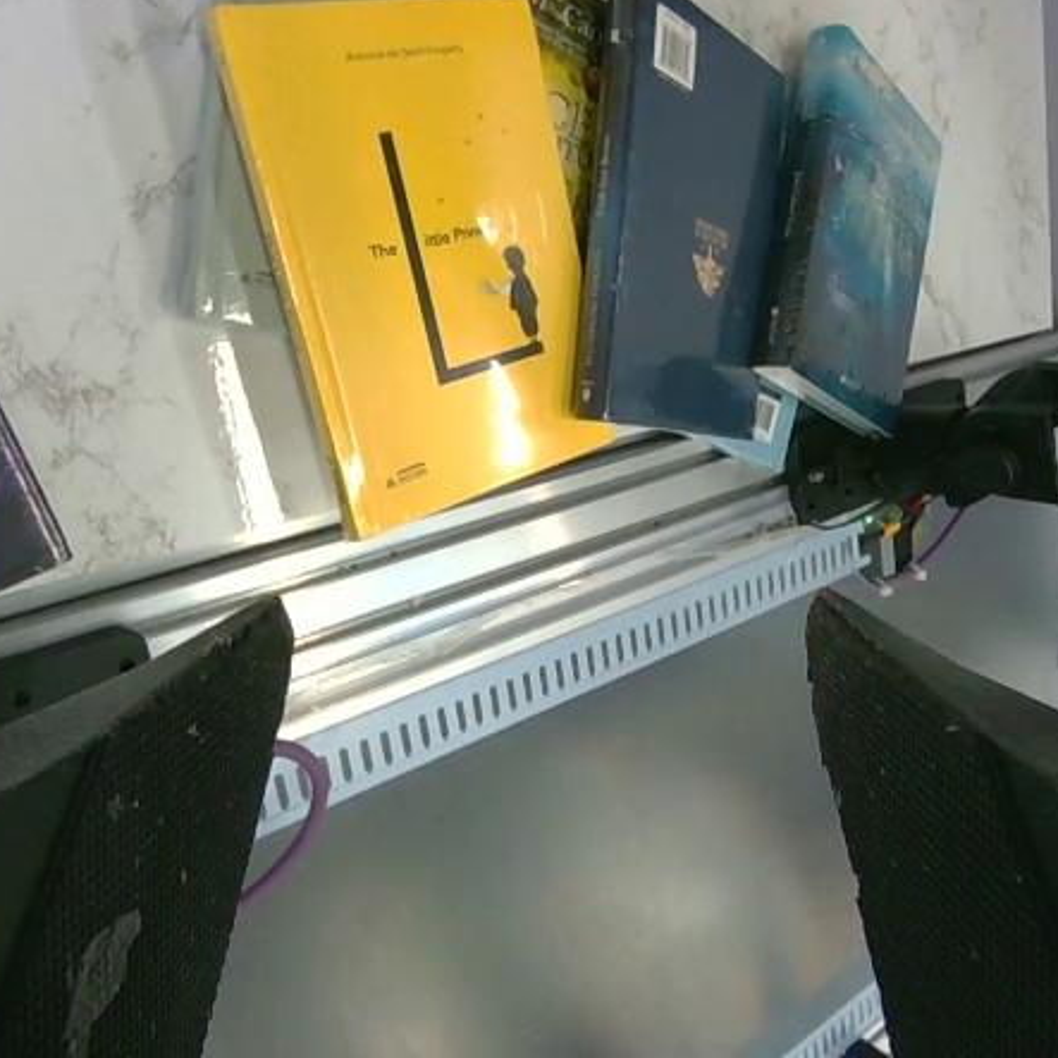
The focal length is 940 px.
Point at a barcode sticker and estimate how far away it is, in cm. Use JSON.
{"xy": [674, 56], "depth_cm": 46.6}
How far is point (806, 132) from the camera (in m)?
0.557
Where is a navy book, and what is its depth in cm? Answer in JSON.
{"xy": [686, 185], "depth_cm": 48.7}
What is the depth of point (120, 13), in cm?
37.7
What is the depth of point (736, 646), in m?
0.613
